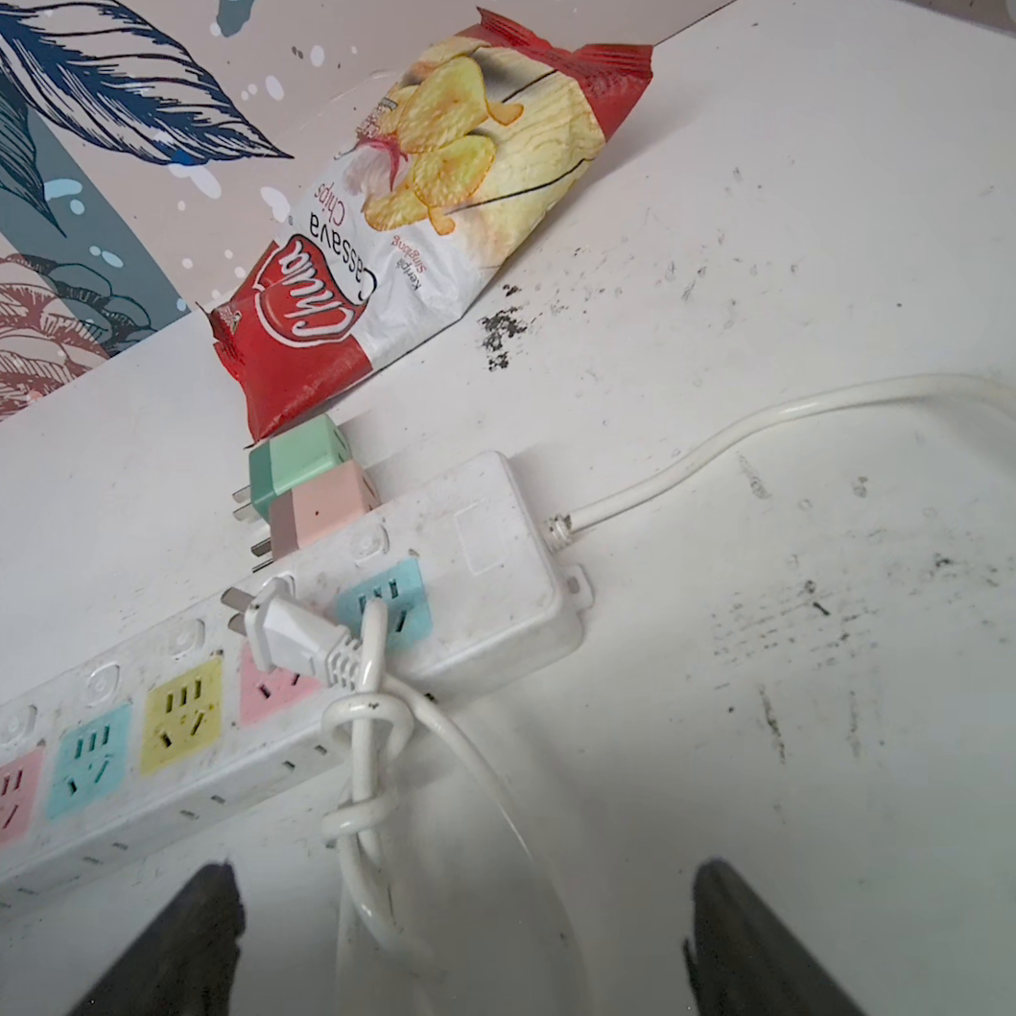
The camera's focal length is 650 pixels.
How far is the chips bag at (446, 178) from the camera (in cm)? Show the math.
True span ≈ 24.9 cm
Edges: (248, 411), (557, 49)
Span in the image = sqrt((557 - 248)^2 + (411 - 49)^2) = 476 px
Depth = focal length * true span / span in the image = 650 * 24.9 / 476 = 34.0 cm
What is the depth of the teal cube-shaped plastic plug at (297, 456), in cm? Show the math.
True span ≈ 5.0 cm
Edges: (249, 491), (336, 429)
Span in the image = sqrt((336 - 249)^2 + (491 - 429)^2) = 107 px
Depth = focal length * true span / span in the image = 650 * 5.0 / 107 = 30.4 cm
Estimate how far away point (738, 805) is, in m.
0.179
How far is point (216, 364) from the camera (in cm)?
45.7
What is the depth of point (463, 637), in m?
0.209
